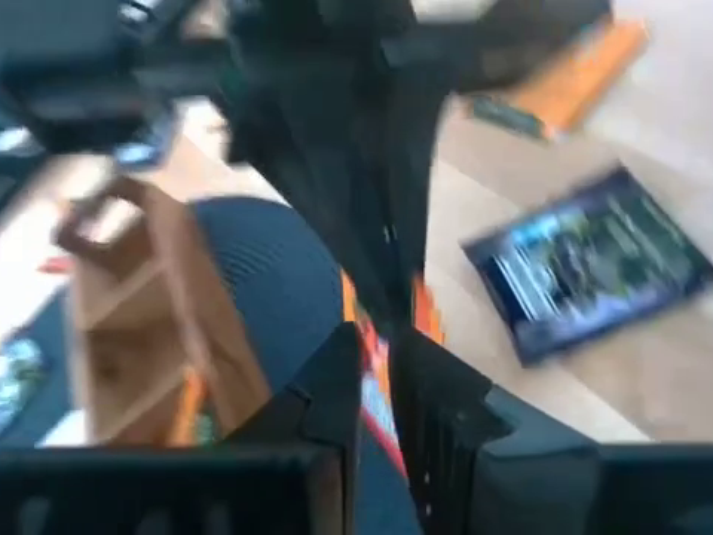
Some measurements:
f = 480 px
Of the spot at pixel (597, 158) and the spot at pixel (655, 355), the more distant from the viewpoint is the spot at pixel (597, 158).
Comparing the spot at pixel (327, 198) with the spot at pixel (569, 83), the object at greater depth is the spot at pixel (569, 83).
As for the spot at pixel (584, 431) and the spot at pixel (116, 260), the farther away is the spot at pixel (116, 260).
